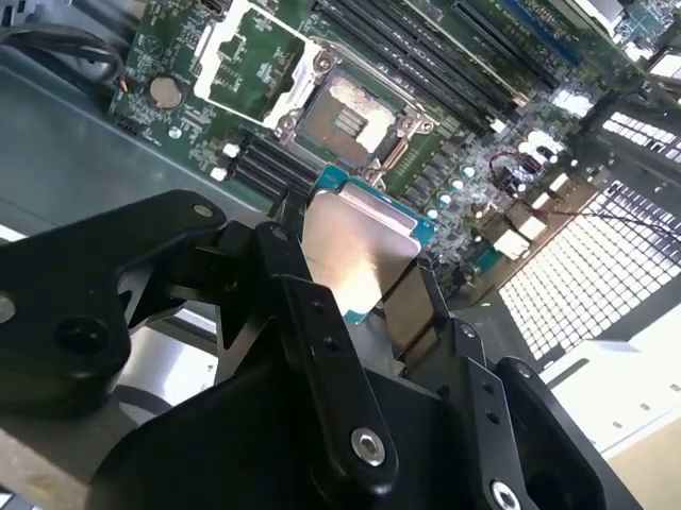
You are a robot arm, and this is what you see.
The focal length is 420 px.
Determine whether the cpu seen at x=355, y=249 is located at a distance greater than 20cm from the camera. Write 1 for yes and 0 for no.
0

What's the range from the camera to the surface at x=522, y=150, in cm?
29.7cm

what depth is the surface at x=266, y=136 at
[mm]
300mm

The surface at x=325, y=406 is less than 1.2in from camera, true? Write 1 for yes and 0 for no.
0

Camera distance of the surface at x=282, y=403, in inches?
2.9in

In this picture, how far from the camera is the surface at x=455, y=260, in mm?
357mm

